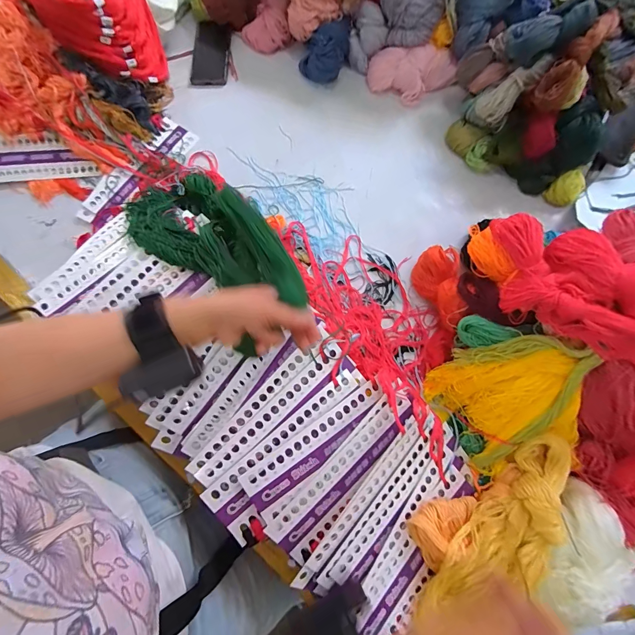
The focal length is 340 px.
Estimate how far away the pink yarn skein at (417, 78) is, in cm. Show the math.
Opposite edges: (366, 79), (456, 70)
Real size across the view ~ 17.9 cm
Size in the image = sqrt((456 - 366)**2 + (79 - 70)**2) = 90 px
Distance from the camera = focal length * real size / size in the image = 340 * 17.9 / 90 = 67.6 cm
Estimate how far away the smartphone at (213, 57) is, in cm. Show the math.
Opposite edges: (212, 21), (205, 86)
Real size across the view ~ 14.0 cm
Size in the image = sqrt((212 - 205)**2 + (86 - 21)**2) = 65 px
Distance from the camera = focal length * real size / size in the image = 340 * 14.0 / 65 = 73.2 cm
